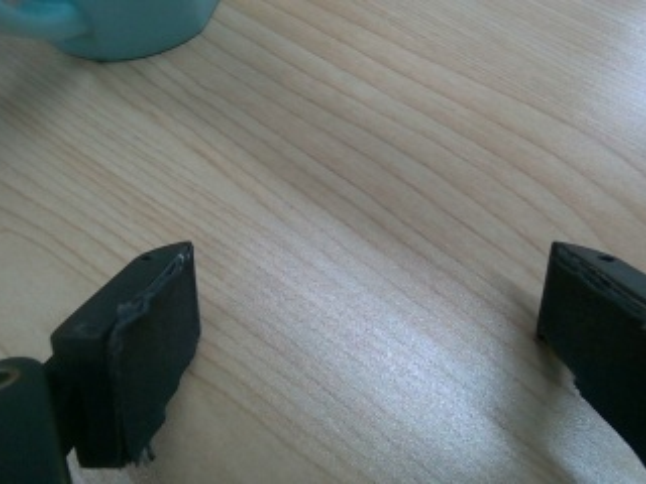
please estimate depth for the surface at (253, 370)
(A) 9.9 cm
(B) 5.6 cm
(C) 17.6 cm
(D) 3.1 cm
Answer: (A)
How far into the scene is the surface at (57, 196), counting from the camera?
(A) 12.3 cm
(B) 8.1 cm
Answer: (A)
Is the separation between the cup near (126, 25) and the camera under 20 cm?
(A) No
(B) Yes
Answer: (B)
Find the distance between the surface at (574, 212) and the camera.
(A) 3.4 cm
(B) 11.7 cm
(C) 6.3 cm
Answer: (B)
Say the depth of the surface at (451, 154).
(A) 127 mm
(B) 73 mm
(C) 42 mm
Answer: (A)
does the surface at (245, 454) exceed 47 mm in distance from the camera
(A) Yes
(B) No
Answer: (A)
